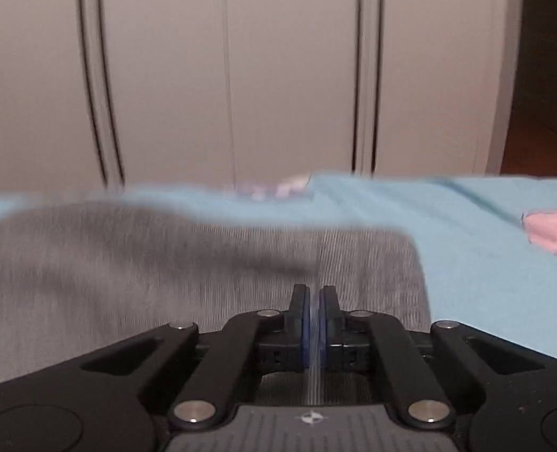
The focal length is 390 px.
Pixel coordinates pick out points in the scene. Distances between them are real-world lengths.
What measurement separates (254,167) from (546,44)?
6.189 feet

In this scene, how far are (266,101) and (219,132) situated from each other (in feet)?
0.582

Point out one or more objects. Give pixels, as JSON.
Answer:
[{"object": "pants", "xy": [200, 266]}]

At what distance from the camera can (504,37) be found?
3.317ft

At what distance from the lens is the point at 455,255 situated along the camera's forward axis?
0.317 meters

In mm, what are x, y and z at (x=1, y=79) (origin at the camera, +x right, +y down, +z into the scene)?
(-995, -497, 1100)

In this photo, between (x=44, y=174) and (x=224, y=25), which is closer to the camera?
(x=224, y=25)

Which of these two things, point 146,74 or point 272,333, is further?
point 146,74

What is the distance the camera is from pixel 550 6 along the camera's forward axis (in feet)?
5.331

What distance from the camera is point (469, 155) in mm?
1236

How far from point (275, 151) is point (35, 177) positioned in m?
0.902

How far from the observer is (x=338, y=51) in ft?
3.536

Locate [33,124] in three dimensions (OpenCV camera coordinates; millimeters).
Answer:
(-872, -342, 1192)

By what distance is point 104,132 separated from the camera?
3.997ft

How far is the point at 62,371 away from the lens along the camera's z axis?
6.5 centimetres

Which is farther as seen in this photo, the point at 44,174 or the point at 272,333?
the point at 44,174

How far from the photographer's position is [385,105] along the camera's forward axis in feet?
3.802

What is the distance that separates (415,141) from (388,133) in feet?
0.313
